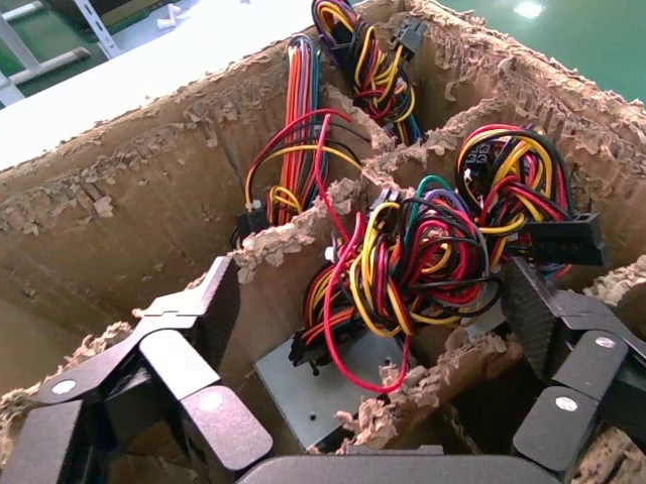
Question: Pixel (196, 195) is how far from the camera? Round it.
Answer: approx. 28 centimetres

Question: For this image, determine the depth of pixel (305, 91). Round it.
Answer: approx. 23 centimetres

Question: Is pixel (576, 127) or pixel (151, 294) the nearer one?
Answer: pixel (576, 127)

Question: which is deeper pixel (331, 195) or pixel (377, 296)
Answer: pixel (331, 195)

